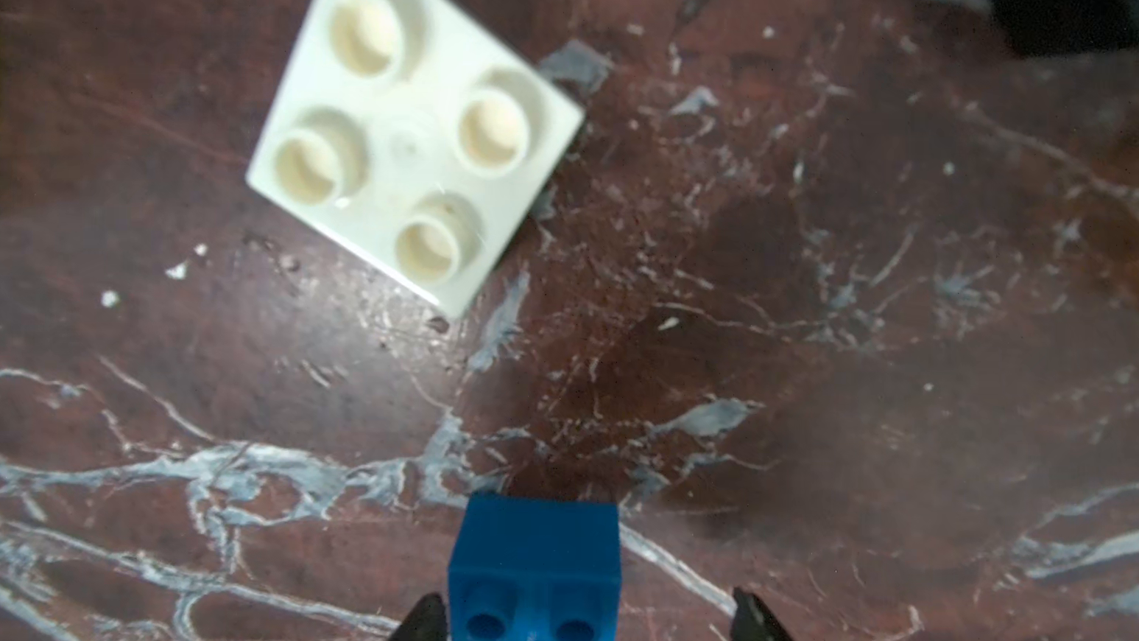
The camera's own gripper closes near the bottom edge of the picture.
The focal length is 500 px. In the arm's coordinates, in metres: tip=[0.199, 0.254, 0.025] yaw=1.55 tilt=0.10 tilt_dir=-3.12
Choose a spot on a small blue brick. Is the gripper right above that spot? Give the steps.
Small blue brick: pixel (534, 606)
Going straight down, the gripper lands at: (590, 617)
Offset right in the image ≈ -0.011 m
Offset up in the image ≈ 0.005 m
Image right, in the arm's axes = (cos(yaw), sin(yaw)) = (cos(1.55), sin(1.55)) = (0.021, 1.000)
Image up, in the arm's axes = (-sin(yaw), cos(yaw)) = (-1.000, 0.021)
Move = offset right × image right + offset up × image up = -0.011 × (0.021, 1.000) + 0.005 × (-1.000, 0.021) = (-0.005, -0.011) m
Goal = tip + move = (0.199, 0.254) + (-0.005, -0.011) = (0.194, 0.243) m
Distance to move = √((-0.005)² + (-0.011)²) = 0.012 m
Lined up (within 0.02 m)? 0.012 < 0.02, so yes
